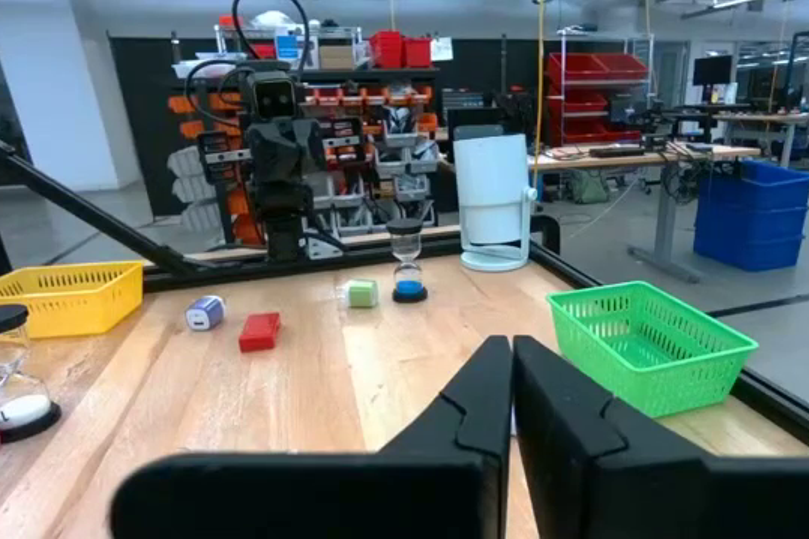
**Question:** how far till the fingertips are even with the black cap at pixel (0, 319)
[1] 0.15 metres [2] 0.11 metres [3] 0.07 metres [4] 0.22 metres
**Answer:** 4

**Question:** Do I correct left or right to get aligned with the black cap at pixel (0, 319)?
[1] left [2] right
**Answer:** 1

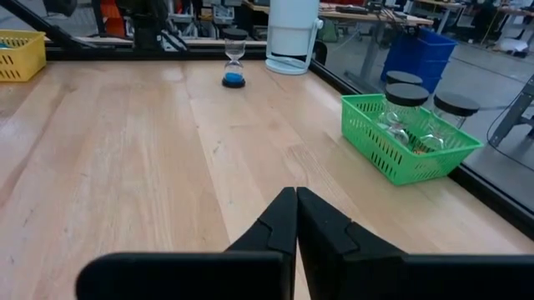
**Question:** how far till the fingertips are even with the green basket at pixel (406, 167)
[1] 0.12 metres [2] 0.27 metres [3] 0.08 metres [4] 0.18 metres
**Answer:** 4

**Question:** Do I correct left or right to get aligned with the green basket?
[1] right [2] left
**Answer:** 1

